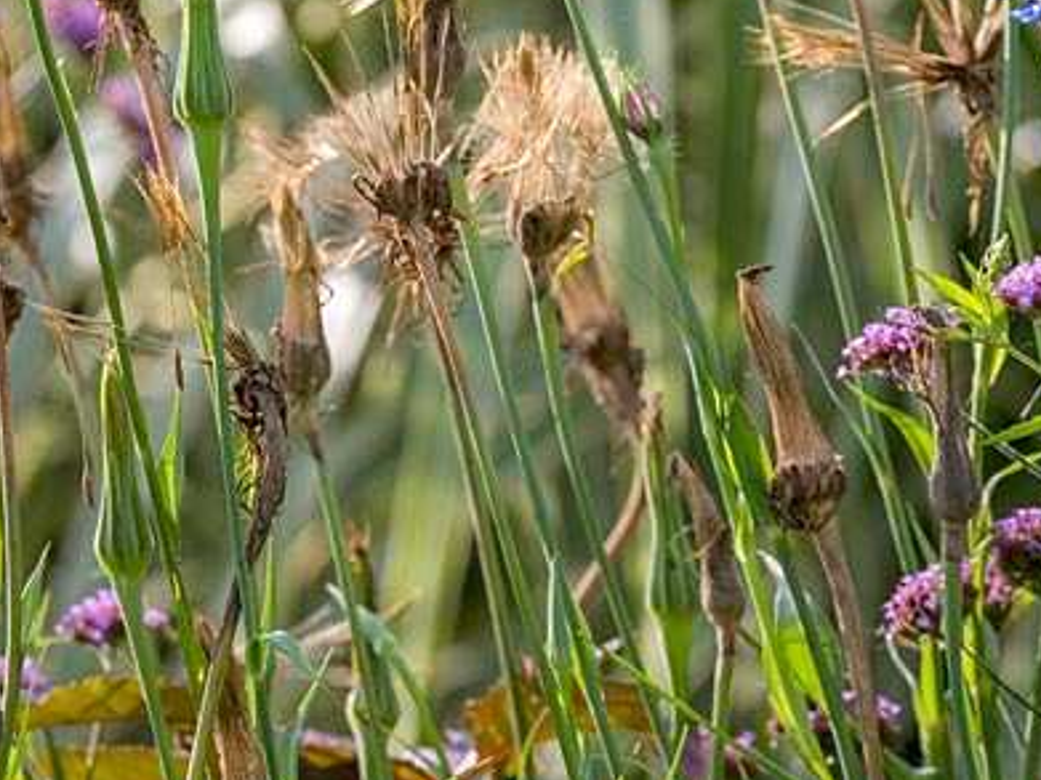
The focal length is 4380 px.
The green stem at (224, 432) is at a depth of 29.0 inches.
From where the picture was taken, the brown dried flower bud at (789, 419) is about 30.6 inches away.
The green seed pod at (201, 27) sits 31.0 inches from the camera.
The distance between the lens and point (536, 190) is 32.7 inches.
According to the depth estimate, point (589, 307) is 35.1 inches from the camera.
